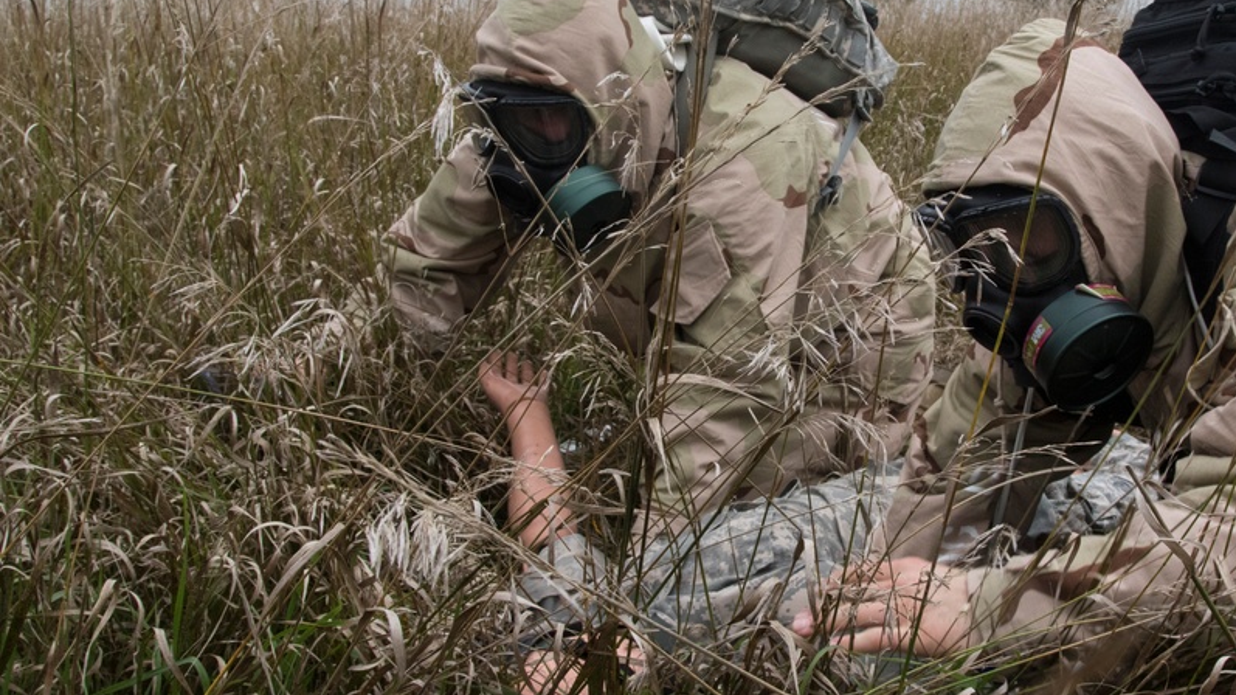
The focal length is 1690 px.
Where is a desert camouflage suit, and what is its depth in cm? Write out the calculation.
Pixel: (697, 253)
Endpoints: (478, 39), (897, 449)
Size in pixels = √((897 − 478)² + (449 − 39)²) = 586 px
True size ≈ 76.4 cm
Distance from the camera = focal length × true size ÷ size in pixels = 1690 × 76.4 ÷ 586 = 220.3 cm
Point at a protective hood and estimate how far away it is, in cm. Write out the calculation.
Pixel: (1077, 160)
Endpoints: (990, 55), (1188, 312)
Size in pixels = √((1188 − 990)² + (312 − 55)²) = 324 px
True size ≈ 34.1 cm
Distance from the camera = focal length × true size ÷ size in pixels = 1690 × 34.1 ÷ 324 = 177.9 cm
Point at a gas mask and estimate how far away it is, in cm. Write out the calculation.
Pixel: (1036, 295)
Endpoints: (952, 196), (1120, 391)
Size in pixels = √((1120 − 952)² + (391 − 196)²) = 257 px
True size ≈ 26.6 cm
Distance from the camera = focal length × true size ÷ size in pixels = 1690 × 26.6 ÷ 257 = 174.9 cm
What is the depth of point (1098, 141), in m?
1.751
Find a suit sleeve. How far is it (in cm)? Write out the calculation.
Pixel: (445, 248)
Endpoints: (421, 343), (473, 138)
Size in pixels = √((473 − 421)² + (343 − 138)²) = 211 px
True size ≈ 30.2 cm
Distance from the camera = focal length × true size ÷ size in pixels = 1690 × 30.2 ÷ 211 = 241.9 cm
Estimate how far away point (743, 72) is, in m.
2.320
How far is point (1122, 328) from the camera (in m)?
1.722
